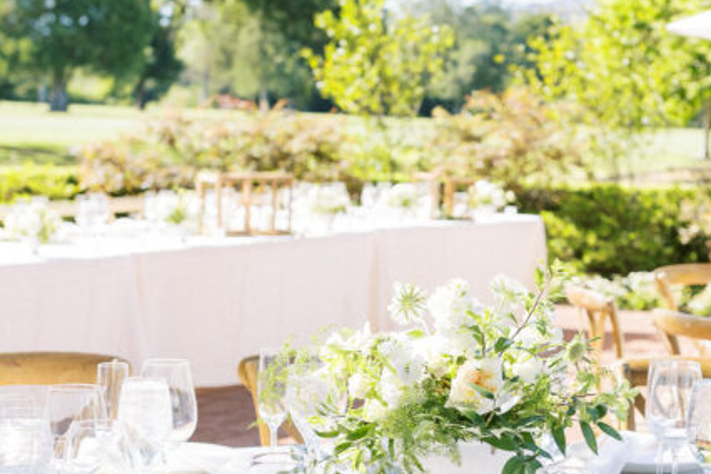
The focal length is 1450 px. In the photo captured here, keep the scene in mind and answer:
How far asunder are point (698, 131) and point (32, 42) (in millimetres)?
16204

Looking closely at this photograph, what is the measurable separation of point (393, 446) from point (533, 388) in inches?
10.0

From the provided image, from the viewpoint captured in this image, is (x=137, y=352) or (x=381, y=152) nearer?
(x=137, y=352)

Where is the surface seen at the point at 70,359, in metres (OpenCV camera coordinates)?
(-0.72, 0.31, 3.74)

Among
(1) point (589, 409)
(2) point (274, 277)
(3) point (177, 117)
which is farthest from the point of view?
(3) point (177, 117)

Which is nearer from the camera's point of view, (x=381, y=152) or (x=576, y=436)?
(x=576, y=436)

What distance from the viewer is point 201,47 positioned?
39155 mm

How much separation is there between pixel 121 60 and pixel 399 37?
19.8m

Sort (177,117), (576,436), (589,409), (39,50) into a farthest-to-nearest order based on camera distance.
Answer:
(39,50) → (177,117) → (576,436) → (589,409)

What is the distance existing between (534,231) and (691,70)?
17.9ft

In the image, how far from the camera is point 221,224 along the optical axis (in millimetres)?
9281

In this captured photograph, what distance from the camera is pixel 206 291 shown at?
337 inches

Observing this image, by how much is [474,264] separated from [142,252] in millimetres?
3319

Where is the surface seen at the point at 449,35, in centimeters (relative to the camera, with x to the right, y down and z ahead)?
(99, -210, 1520)

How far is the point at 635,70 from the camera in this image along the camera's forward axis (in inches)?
641

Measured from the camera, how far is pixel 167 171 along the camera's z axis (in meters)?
13.9

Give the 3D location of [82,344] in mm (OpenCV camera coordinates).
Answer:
(-1426, 568, 7683)

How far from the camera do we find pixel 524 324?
2.48 metres

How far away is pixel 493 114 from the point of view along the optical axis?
49.3 ft

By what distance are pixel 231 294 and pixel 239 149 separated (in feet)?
19.3

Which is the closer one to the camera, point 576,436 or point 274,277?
point 576,436

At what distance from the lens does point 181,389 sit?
108 inches

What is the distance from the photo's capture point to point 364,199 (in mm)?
11243
